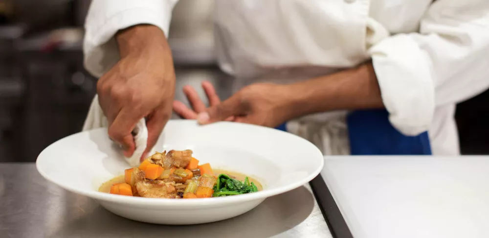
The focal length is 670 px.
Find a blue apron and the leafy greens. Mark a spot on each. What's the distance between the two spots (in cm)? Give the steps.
Blue apron: at (380, 135), depth: about 89.8 cm
Leafy greens: at (232, 186), depth: about 63.5 cm
Offset across the image: about 19.9 cm
Depth offset = 89.8 - 63.5 = 26.3 cm
Straight-line distance = sqrt(offset across the image^2 + depth offset^2) = sqrt(19.9^2 + 26.3^2) = 33.0 cm
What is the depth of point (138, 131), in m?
0.698
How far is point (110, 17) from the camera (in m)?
0.803
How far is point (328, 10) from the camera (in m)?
0.851
